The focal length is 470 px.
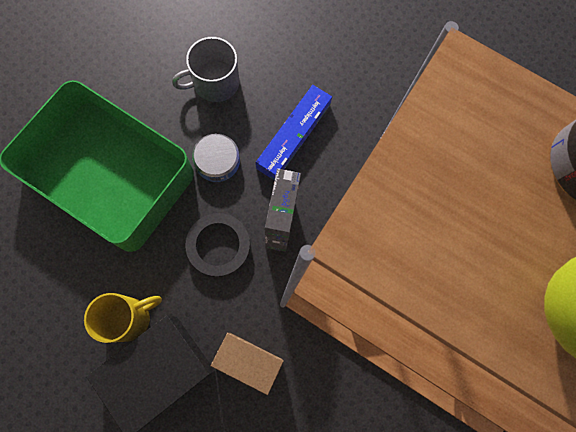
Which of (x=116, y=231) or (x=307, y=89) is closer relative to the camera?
(x=116, y=231)

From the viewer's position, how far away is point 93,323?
730 mm

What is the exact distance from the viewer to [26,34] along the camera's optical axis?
0.93 metres

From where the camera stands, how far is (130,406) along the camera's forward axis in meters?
0.69

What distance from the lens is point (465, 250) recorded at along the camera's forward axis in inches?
12.19

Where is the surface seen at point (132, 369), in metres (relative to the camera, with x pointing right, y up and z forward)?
(-0.236, -0.231, 0.703)

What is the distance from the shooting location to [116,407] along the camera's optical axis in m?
0.69

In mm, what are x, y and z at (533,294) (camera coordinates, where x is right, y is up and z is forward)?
(160, -52, 304)

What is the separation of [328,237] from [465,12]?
2.890 feet

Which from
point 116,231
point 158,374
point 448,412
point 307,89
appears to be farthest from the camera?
point 307,89

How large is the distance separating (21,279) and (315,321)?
20.35 inches

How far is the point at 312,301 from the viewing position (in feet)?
1.81

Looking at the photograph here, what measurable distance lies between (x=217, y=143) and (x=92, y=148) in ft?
0.78

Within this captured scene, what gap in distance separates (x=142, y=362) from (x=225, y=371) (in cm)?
12.6

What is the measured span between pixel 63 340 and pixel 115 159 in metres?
0.33

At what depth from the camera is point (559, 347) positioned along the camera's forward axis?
0.972 ft

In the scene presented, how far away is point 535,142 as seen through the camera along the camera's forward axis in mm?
331

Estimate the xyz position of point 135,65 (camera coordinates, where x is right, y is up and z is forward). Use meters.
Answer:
(-0.303, 0.297, 0.920)

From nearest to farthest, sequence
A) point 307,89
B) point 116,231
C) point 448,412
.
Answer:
point 448,412
point 116,231
point 307,89

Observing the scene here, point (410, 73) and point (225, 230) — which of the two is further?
point (410, 73)

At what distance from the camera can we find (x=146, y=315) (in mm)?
783

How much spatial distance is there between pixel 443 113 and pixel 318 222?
1.747 feet
